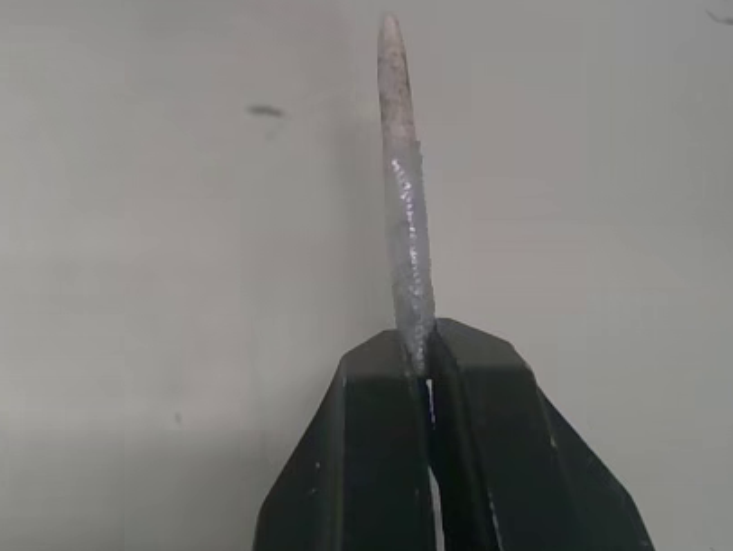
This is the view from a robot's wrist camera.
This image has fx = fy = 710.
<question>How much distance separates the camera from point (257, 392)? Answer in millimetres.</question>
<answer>107</answer>
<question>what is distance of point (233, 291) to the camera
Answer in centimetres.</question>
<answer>11.4</answer>
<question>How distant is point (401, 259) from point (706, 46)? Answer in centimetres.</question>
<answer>8.5</answer>
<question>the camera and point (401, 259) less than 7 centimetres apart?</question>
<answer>no</answer>
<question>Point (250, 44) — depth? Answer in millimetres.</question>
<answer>135</answer>
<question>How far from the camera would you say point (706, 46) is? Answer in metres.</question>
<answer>0.143</answer>
